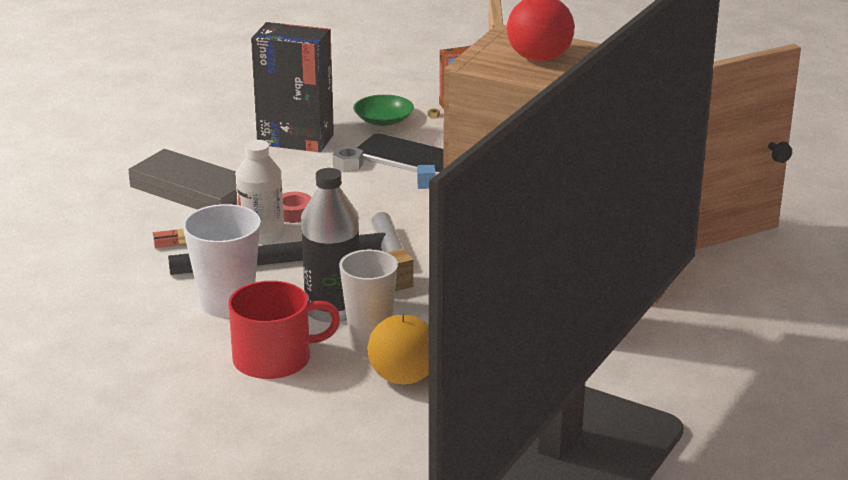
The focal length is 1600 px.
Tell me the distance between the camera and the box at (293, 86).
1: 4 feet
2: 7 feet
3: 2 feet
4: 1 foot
2: 7 feet

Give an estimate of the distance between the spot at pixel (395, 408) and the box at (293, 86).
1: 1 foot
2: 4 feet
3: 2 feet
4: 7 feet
3: 2 feet

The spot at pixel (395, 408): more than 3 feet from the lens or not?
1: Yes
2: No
1: Yes

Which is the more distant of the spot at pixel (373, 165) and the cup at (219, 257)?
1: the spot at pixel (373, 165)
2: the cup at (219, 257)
1: the spot at pixel (373, 165)

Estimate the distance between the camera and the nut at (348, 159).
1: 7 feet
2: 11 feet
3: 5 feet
1: 7 feet

